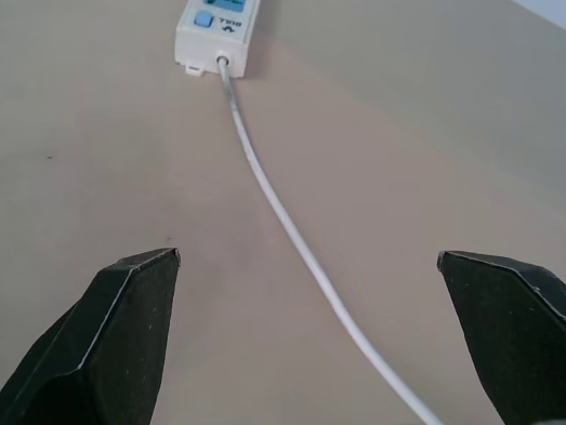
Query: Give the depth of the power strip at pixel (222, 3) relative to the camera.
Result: The power strip at pixel (222, 3) sits about 14.0 inches away.
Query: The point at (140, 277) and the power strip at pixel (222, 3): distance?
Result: They're about 13.2 inches apart.
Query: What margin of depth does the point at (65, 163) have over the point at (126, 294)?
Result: 7.8 inches farther.
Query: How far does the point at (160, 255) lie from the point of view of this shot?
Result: The point at (160, 255) sits about 3.7 inches away.
